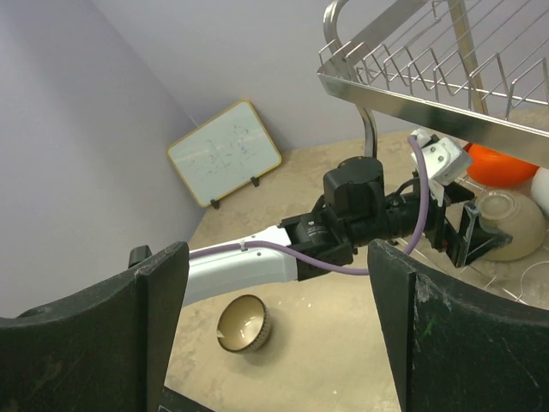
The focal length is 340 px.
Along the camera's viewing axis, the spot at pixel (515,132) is 21.9 centimeters out.
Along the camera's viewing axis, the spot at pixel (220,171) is 101.1 centimeters out.
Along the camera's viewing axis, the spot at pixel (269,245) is 40.8 centimeters out.
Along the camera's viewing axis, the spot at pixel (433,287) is 9.0 centimeters out.
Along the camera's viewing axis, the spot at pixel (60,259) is 77.8 centimeters out.
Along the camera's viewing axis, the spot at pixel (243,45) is 81.5 centimeters out.
